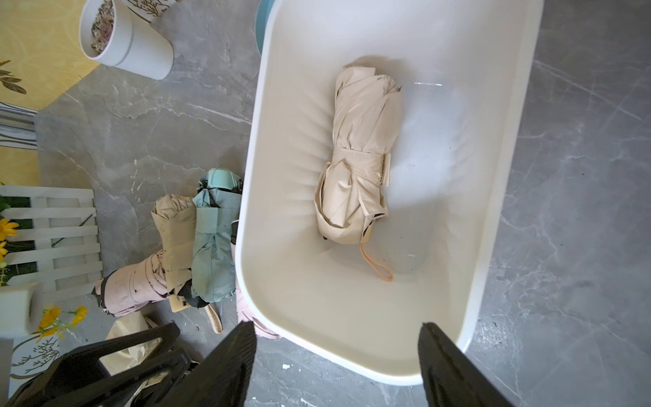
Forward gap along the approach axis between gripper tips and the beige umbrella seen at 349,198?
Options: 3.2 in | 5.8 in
5.8 in
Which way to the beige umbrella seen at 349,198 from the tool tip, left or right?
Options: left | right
right
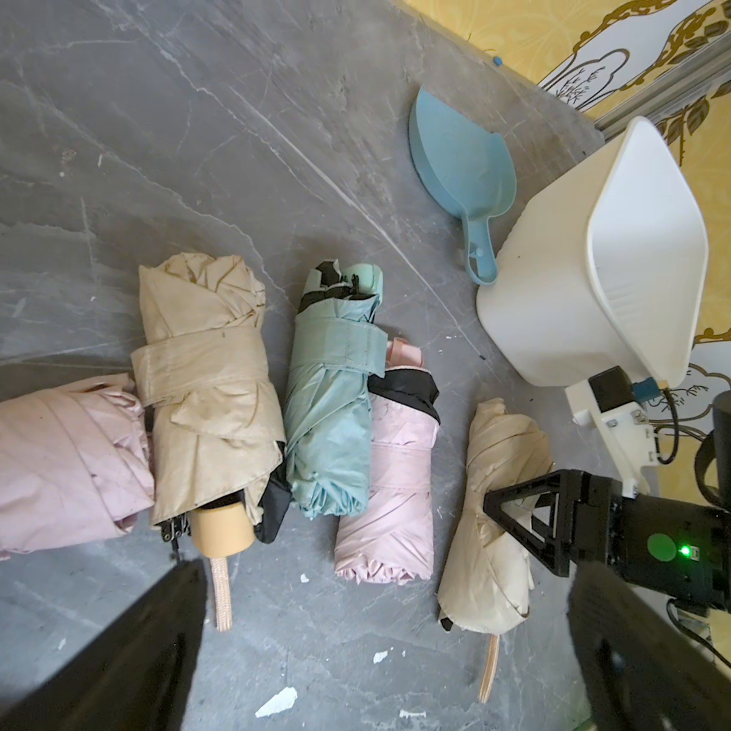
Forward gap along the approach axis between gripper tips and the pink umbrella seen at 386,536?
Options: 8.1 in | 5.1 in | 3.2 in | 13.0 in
5.1 in
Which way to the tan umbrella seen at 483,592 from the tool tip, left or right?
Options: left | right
right
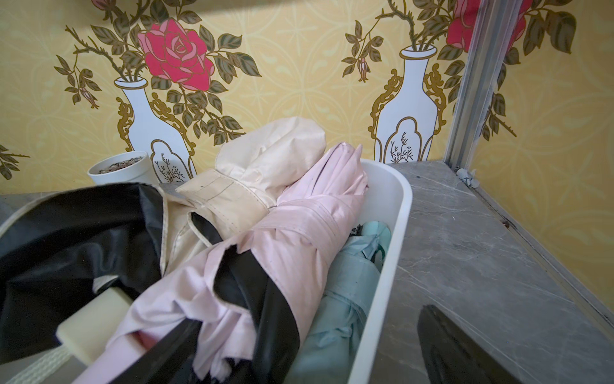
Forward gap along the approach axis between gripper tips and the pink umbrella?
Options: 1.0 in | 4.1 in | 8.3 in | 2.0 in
1.0 in
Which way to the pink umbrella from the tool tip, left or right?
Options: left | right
left
